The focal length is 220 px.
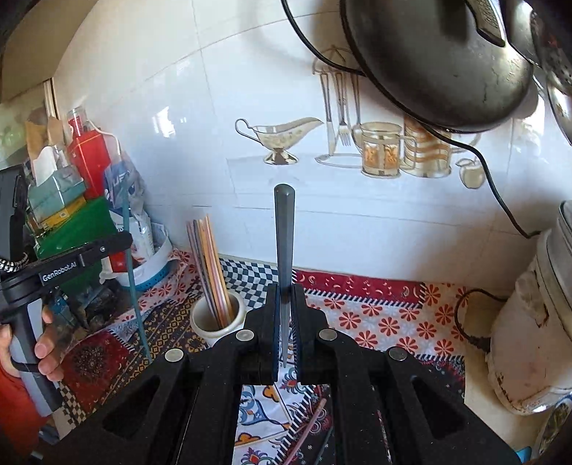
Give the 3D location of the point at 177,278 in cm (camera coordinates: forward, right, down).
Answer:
(45.8, -24.3, 10.2)

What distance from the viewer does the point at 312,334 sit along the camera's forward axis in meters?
0.081

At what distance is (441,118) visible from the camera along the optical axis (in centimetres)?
17.4

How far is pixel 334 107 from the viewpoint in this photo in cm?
25.0

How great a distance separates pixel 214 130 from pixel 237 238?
22.5 centimetres

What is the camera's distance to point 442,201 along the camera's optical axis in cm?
26.1

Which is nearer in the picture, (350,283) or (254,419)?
(254,419)

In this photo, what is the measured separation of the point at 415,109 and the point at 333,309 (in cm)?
34.8

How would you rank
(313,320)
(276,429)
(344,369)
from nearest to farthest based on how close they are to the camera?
(344,369) → (313,320) → (276,429)

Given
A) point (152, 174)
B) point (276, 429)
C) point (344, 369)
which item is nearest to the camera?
point (344, 369)

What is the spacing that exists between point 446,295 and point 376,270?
15.0 cm

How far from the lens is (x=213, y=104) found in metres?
0.301

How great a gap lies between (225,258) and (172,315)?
18.0cm

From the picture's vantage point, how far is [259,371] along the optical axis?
65mm

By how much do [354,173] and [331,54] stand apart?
0.165 metres

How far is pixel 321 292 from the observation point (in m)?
0.426

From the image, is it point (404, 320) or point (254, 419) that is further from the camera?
point (404, 320)

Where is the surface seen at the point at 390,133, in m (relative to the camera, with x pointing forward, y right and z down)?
(0.243, 0.132, -0.125)

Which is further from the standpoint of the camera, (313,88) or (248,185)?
(248,185)

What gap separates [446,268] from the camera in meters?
0.315

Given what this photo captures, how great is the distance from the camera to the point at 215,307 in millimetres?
342

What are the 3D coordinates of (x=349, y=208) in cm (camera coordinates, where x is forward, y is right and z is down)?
(32.9, 9.6, -3.6)

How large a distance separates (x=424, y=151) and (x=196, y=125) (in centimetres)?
35.6
